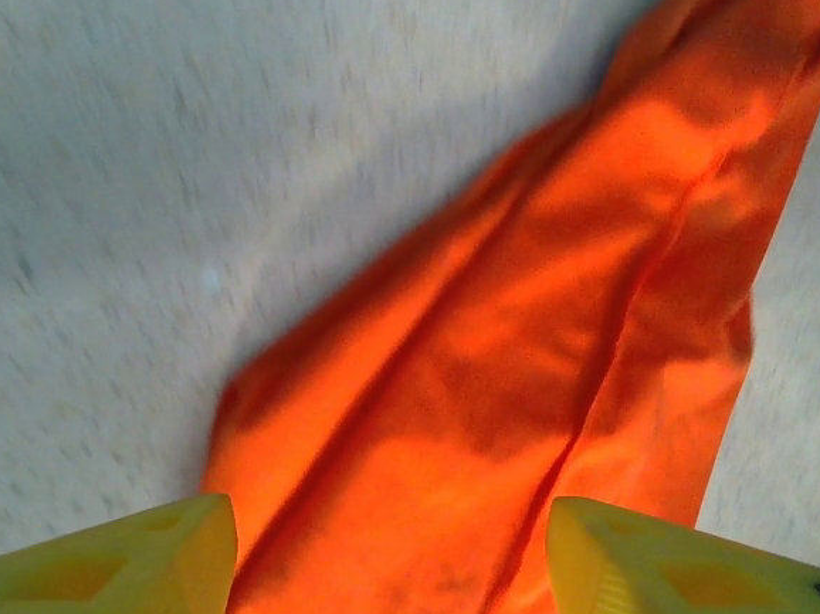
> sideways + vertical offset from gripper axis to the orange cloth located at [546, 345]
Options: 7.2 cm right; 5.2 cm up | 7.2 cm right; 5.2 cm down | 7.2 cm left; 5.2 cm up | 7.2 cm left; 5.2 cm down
7.2 cm right; 5.2 cm down
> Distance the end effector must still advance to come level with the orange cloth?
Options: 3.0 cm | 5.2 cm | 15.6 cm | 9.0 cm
15.6 cm
